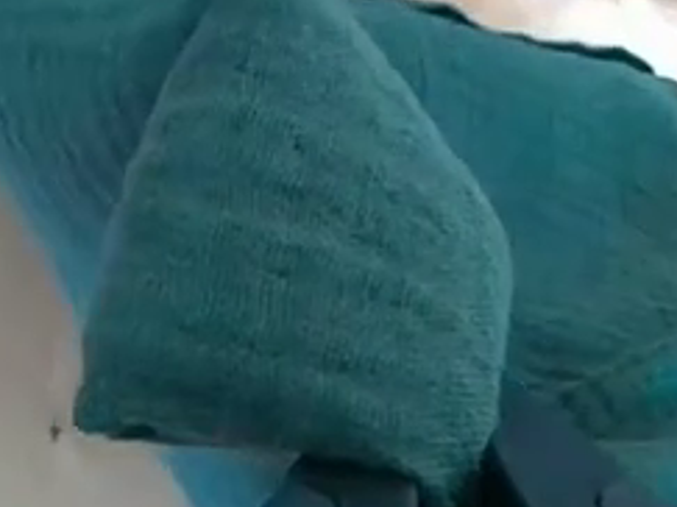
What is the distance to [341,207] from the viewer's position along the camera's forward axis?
9.8 centimetres

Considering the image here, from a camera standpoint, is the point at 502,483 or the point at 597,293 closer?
the point at 502,483

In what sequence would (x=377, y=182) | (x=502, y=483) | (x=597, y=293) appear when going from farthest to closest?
(x=597, y=293), (x=377, y=182), (x=502, y=483)

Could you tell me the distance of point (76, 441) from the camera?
198mm

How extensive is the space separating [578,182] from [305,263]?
0.204m

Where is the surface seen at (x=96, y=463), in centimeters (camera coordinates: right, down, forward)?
(-5.3, 4.6, 19.7)

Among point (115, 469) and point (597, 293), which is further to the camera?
point (597, 293)

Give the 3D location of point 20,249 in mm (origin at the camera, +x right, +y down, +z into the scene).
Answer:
(-78, -1, 223)

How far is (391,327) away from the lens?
92mm

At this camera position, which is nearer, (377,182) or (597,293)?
(377,182)

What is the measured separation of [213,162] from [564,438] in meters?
0.047

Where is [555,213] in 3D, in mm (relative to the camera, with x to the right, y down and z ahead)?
(65, -12, 272)

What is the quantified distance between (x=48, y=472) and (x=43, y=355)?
0.029 metres

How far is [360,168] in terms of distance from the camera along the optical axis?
3.92 inches

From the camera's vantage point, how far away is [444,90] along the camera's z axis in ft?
0.905

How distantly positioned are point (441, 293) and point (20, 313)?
0.145 meters

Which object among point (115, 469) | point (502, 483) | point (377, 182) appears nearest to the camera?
point (502, 483)

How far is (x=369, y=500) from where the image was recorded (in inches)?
2.71

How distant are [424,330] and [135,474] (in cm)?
12.6

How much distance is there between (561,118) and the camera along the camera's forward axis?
0.951 feet

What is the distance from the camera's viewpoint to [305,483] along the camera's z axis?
0.072 m

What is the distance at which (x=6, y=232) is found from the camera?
22.4cm

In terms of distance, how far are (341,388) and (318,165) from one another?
25mm
